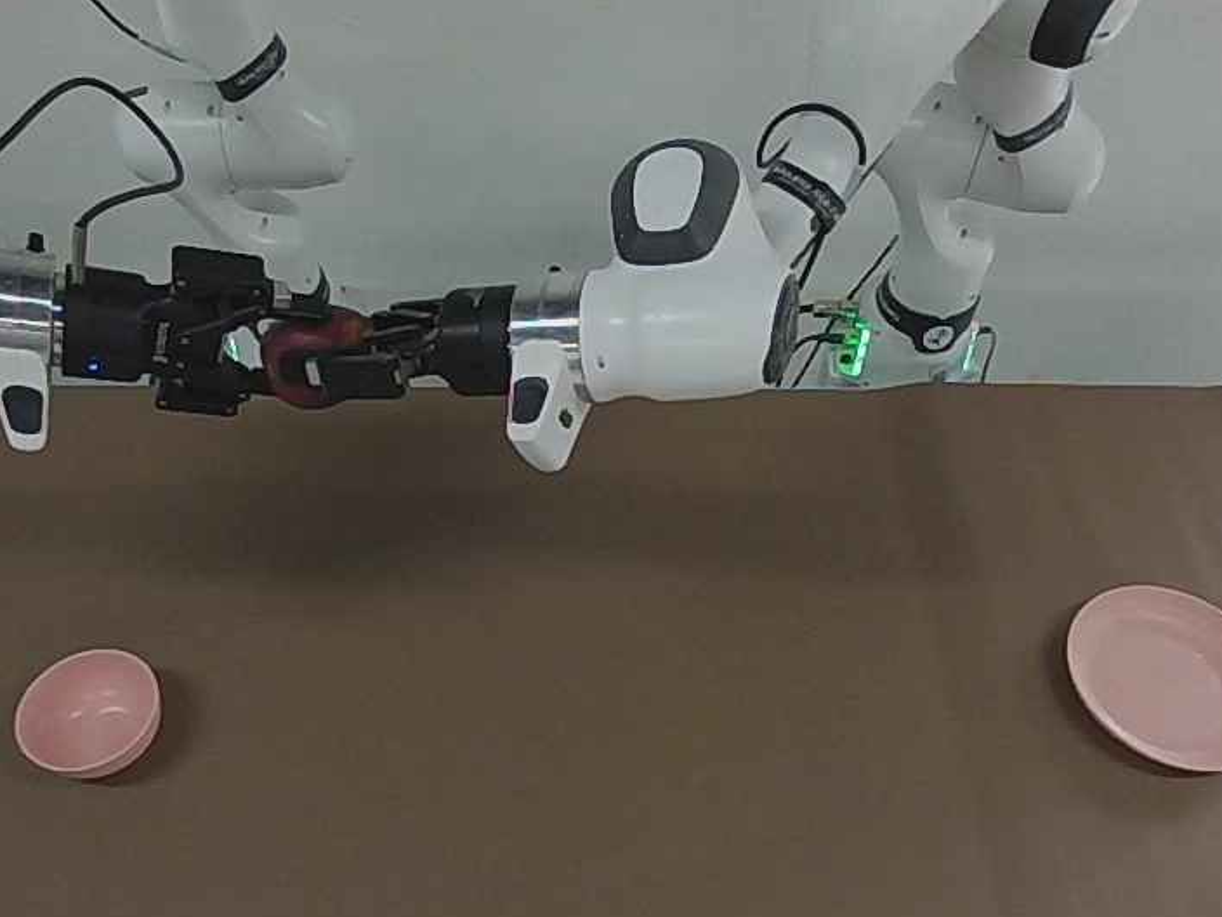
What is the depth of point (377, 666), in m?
1.020
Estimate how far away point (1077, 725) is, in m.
0.986
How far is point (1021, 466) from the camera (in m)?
1.172
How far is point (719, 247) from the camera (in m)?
0.671
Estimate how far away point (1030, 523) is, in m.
1.128
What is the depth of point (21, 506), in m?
1.133
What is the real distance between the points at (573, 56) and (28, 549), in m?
1.037
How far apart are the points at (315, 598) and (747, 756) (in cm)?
45.3
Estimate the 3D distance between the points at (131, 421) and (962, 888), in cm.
98.9
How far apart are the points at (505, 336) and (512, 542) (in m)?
0.426
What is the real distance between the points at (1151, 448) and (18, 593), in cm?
122.1
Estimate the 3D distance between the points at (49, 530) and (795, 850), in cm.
81.5
